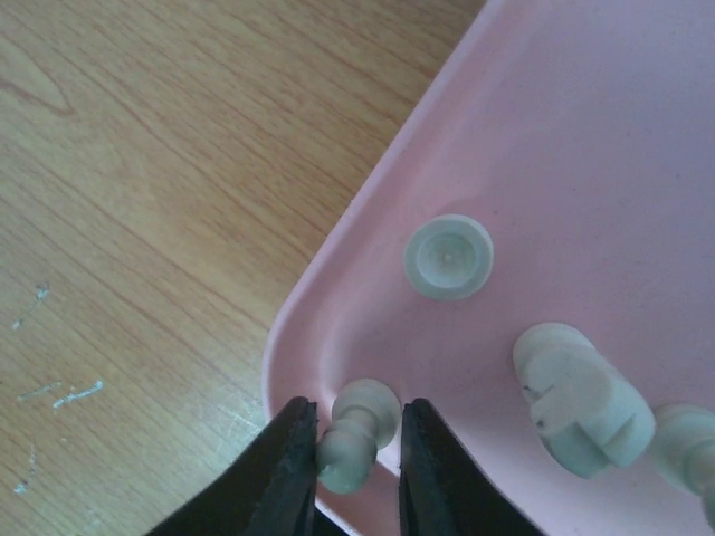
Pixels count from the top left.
Q1. What's the camera's distance to the point at x=0, y=190? Reply in plain English.
A1. Looks like 12.9cm.

Q2. How far from the camera would you say the point at x=459, y=18 is? Reply in plain English.
A2. Somewhere near 9.5cm.

Q3. How far away from the viewer does the point at x=301, y=160 sit? Reply in plain English.
A3. About 10.7cm from the camera.

Q4. Need depth of the point at x=693, y=178 from the camera. Reply in plain English.
A4. It's roughly 8.5cm from the lens.

Q5. What's the as-the-crow-flies distance from the point at x=44, y=347 to the point at x=390, y=438? Reply in plain English.
A5. Best guess: 10.9cm.

Q6. What is the distance between the camera and the point at x=44, y=347? Reply in plain English.
A6. The point at x=44, y=347 sits about 13.1cm away.

